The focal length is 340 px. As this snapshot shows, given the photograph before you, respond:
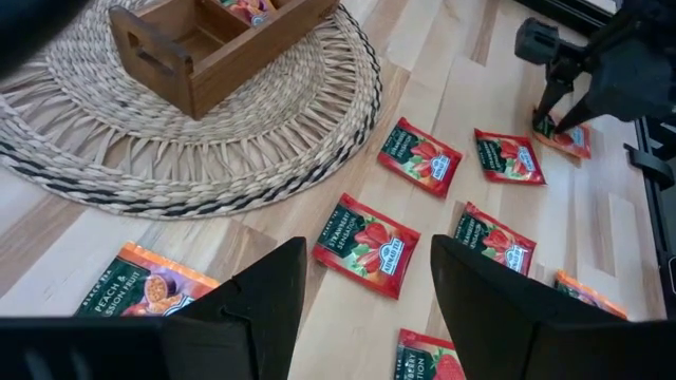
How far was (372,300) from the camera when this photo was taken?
262 mm

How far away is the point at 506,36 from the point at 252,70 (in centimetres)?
39.3

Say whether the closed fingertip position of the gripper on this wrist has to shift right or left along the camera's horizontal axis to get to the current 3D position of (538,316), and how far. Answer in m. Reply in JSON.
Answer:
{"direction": "right", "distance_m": 0.024}

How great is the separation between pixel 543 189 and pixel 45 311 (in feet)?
1.434

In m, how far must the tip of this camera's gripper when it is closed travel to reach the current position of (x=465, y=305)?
0.035

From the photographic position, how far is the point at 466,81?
424 millimetres

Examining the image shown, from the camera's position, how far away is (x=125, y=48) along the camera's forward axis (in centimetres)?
26.2

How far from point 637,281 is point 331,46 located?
1.320ft

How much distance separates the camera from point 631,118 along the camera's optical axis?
31.5cm

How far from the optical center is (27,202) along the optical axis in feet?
0.763

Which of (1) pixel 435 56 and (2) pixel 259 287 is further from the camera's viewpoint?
(1) pixel 435 56

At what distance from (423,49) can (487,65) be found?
0.094 m

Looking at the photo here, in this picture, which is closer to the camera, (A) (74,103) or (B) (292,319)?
(B) (292,319)

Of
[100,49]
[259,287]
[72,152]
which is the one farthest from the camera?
[100,49]

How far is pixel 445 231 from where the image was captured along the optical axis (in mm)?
309

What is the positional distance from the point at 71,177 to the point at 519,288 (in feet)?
0.951

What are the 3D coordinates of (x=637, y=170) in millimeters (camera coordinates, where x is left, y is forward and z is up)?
(-376, 427, 29)

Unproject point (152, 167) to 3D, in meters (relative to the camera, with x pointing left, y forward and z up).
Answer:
(0.145, 0.264, 0.020)

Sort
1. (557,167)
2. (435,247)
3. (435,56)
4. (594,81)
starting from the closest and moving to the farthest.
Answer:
(435,247), (594,81), (557,167), (435,56)

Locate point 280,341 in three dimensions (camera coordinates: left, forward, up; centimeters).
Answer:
(1.3, 7.7, -3.3)

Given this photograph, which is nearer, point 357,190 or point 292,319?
point 292,319

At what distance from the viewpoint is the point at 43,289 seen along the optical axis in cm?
21.1

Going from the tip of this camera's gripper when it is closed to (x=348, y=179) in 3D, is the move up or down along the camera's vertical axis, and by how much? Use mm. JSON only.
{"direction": "up", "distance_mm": 31}

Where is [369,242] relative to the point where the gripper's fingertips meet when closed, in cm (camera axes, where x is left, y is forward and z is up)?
(-1.4, 17.1, -2.1)

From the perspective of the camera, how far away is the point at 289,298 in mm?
84

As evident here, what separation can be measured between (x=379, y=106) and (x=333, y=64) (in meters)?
0.070

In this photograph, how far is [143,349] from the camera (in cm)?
3.5
